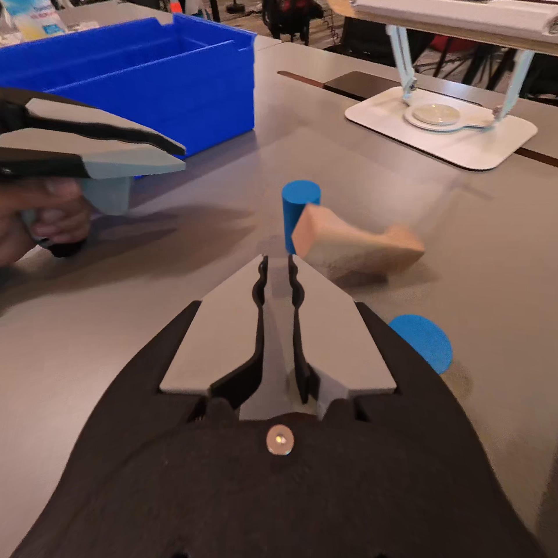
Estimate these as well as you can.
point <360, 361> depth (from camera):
7.1 centimeters
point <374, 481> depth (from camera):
4.4 centimeters
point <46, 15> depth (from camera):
47.7 centimeters
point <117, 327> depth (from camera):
18.6 centimeters
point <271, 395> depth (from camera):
15.5 centimeters
